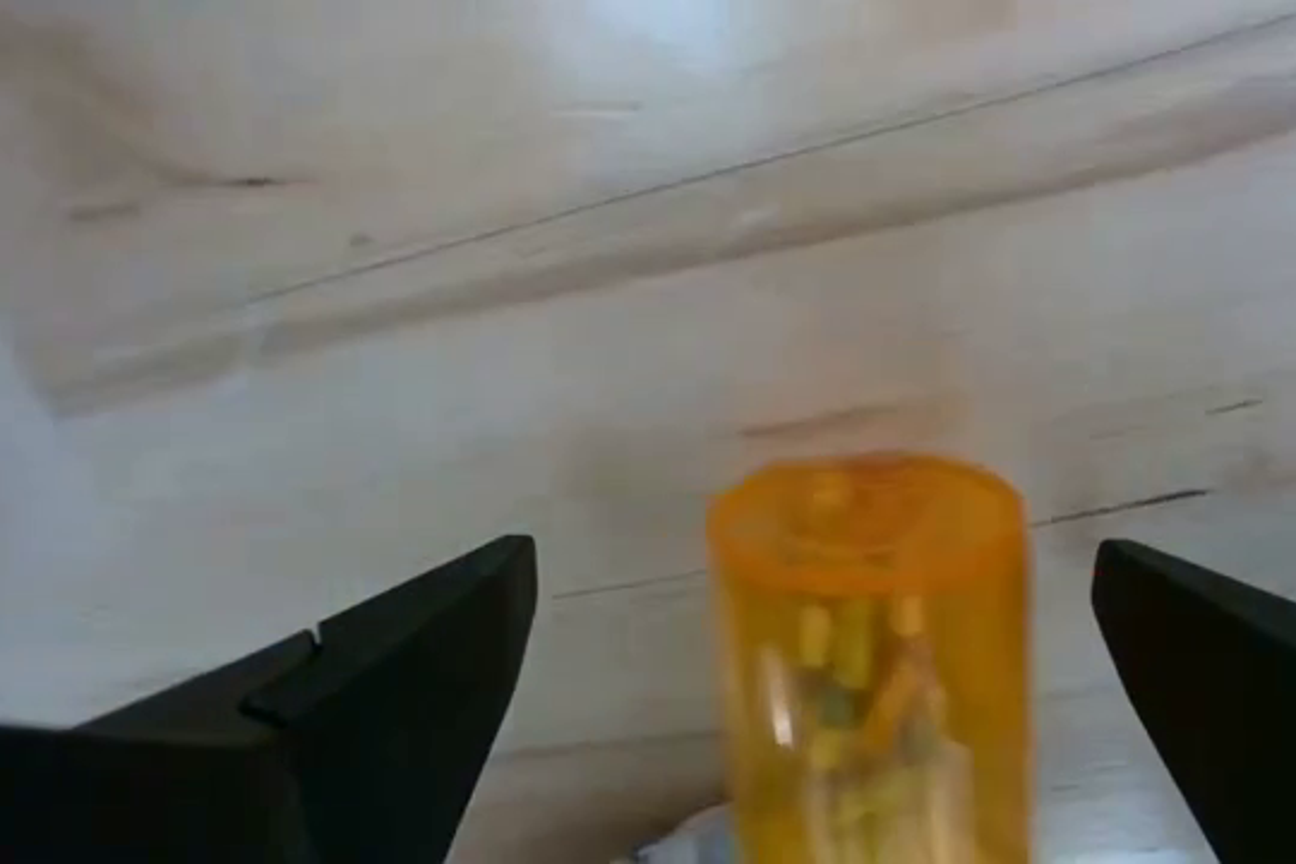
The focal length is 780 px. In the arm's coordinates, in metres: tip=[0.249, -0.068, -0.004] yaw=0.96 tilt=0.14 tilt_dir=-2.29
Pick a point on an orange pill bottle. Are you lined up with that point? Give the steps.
Orange pill bottle: pixel (870, 646)
Going straight down, the gripper lands at: (821, 566)
Offset right in the picture ≈ 0.007 m
Offset up in the picture ≈ -0.011 m
Picture right, in the arm's axes = (cos(yaw), sin(yaw)) = (cos(0.96), sin(0.96)) = (0.574, 0.819)
Picture up, in the arm's axes = (-sin(yaw), cos(yaw)) = (-0.819, 0.574)
Move = offset right · picture right + offset up · picture up = 0.007 · (0.574, 0.819) + (-0.011) · (-0.819, 0.574) = (0.013, -0.001) m
Target = tip + move = (0.249, -0.068) + (0.013, -0.001) = (0.262, -0.069) m
Distance to move = √(0.013² + (-0.001)²) = 0.013 m
Lined up (within 0.02 m)? 0.013 < 0.02, so yes
